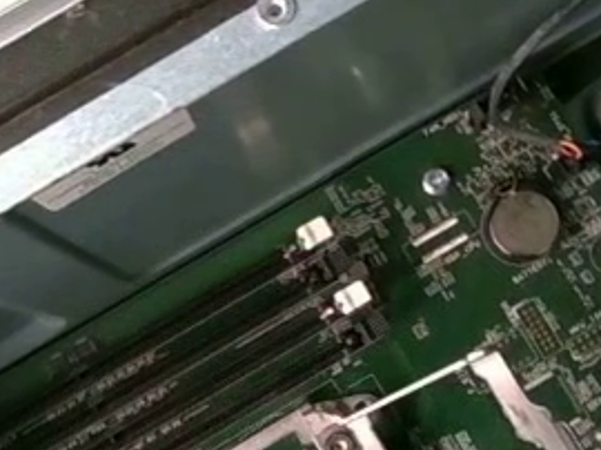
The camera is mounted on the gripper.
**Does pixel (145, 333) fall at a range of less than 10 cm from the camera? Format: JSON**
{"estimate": false}

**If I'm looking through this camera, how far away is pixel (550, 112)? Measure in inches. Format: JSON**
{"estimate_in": 10.5}

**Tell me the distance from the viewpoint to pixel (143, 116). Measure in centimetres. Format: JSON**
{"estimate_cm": 11.3}

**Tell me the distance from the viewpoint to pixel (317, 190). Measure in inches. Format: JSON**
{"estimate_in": 10.3}

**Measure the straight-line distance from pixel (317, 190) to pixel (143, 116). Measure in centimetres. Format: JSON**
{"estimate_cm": 15.0}

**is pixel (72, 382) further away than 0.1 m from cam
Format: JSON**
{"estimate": true}

